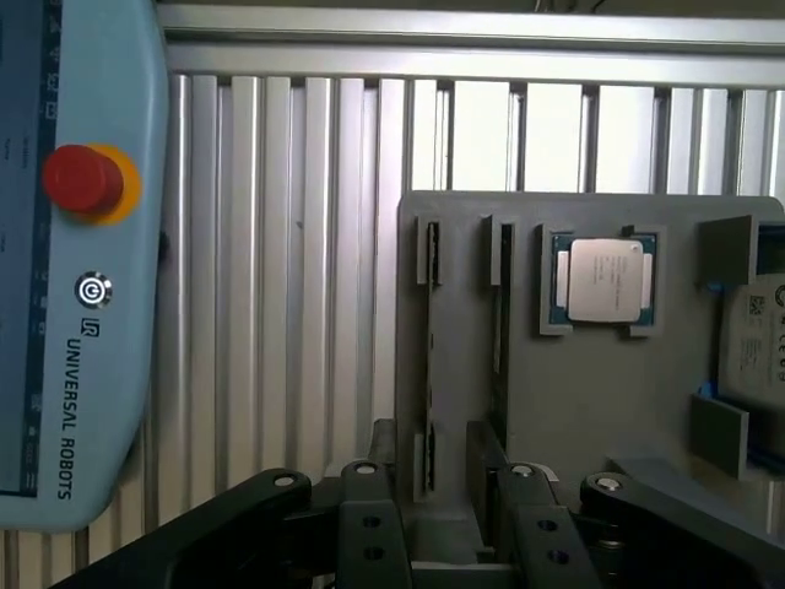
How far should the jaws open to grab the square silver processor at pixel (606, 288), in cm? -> 4 cm
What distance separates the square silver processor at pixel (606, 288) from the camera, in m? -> 0.25 m
